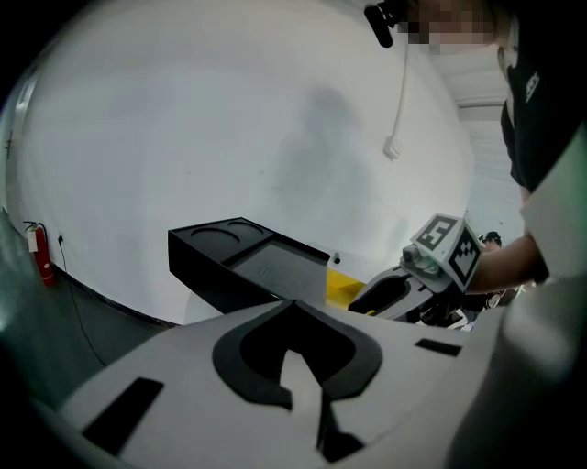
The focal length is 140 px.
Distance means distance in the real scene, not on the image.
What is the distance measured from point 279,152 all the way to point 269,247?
36.1cm

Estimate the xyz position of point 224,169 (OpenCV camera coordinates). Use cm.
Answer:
(-23.1, -22.0, 42.5)

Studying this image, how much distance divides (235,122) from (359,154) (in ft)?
1.669

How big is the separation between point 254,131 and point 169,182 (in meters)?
0.352

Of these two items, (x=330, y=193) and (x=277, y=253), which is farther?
(x=330, y=193)

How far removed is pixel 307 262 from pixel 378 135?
68.5cm

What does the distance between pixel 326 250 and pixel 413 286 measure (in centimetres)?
47.1

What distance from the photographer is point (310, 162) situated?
0.492 m

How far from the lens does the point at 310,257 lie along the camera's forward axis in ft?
1.002

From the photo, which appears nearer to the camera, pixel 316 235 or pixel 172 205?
pixel 172 205

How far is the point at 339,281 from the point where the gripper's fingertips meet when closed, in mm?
248

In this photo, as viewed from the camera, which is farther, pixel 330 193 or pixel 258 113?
pixel 330 193

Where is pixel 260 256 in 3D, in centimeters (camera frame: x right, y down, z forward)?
(-5.6, 4.0, 24.1)

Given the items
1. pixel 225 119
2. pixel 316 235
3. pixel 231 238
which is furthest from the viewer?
pixel 316 235

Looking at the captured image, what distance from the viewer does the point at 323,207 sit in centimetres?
57.1

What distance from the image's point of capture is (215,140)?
15.05 inches

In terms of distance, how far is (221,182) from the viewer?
0.438 metres

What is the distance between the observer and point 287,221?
21.70 inches

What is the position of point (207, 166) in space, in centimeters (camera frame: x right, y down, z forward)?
(-28.7, -23.1, 40.5)

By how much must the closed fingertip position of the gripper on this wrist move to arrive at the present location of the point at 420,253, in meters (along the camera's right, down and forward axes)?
(0.175, -0.025, 0.044)

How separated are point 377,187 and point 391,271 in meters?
0.563

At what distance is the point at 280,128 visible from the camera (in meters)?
0.421

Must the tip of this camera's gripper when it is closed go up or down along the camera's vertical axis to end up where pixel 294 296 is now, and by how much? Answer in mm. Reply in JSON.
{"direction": "down", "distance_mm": 29}

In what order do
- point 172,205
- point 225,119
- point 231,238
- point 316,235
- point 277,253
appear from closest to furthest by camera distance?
point 231,238 < point 277,253 < point 225,119 < point 172,205 < point 316,235

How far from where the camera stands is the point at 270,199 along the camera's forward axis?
1.652ft

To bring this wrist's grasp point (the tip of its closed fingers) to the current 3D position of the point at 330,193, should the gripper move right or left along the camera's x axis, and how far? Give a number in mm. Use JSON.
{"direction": "right", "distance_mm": 156}

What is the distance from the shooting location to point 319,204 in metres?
0.562
